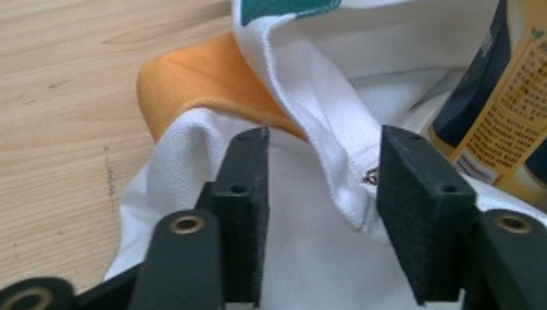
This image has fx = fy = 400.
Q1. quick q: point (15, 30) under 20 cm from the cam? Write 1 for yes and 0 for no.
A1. 0

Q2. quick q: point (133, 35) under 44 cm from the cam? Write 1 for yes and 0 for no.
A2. 1

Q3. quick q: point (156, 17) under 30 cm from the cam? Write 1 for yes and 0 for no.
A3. 1

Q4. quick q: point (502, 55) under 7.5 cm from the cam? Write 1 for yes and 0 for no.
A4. 0

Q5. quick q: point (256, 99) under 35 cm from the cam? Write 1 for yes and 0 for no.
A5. 1

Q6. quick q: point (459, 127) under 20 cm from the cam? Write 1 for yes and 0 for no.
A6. 1

